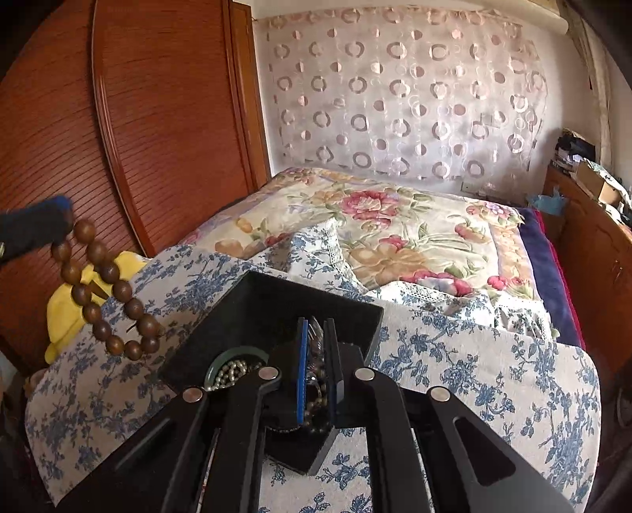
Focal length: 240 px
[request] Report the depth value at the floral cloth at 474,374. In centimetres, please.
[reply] 16.8 cm.
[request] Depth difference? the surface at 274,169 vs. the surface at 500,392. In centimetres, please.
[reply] 210.5 cm.
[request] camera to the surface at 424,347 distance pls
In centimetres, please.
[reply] 20.1 cm.
